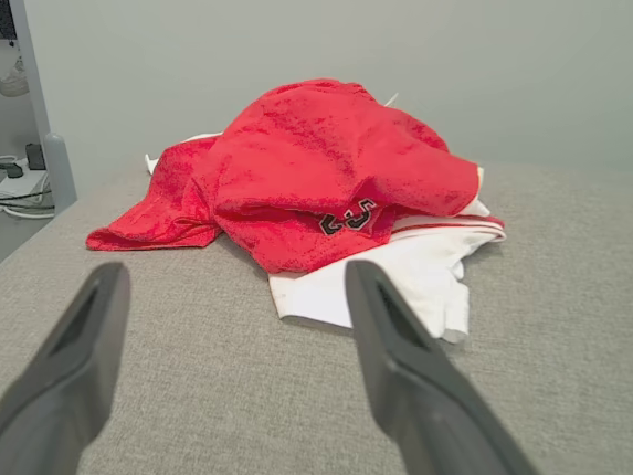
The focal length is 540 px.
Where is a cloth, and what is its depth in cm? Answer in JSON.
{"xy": [326, 162], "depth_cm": 34.1}
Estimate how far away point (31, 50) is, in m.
0.890
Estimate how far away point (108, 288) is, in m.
0.092
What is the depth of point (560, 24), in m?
0.652
